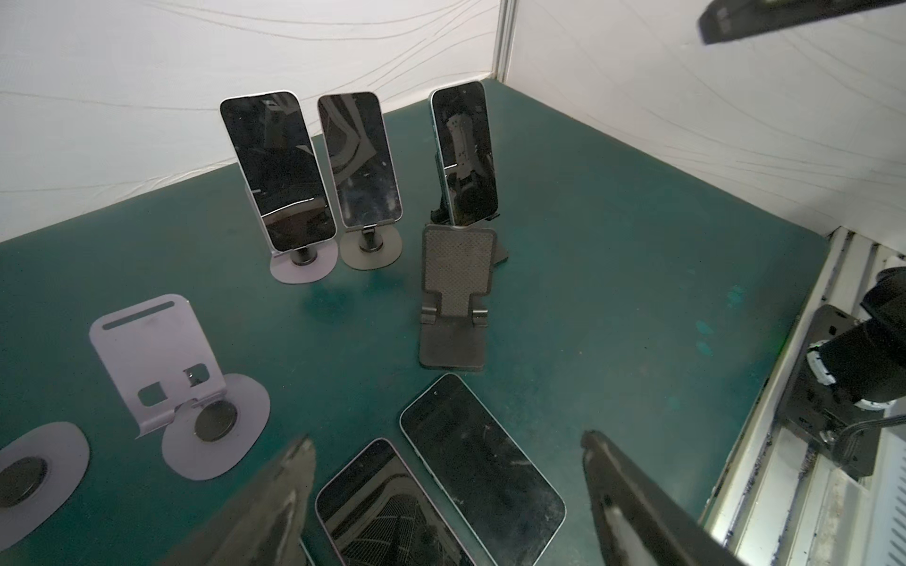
Prompt: relative to the phone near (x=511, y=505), is the grey stand near (x=373, y=246) left or right in the picture?
Response: left

Prompt: Does moving the phone to where the grey stand near (x=373, y=246) is mean moving it farther from the camera or closer to the camera?
Response: farther

Prompt: On screen, is the grey stand near (x=373, y=246) positioned down or up compared with the phone?
Response: up

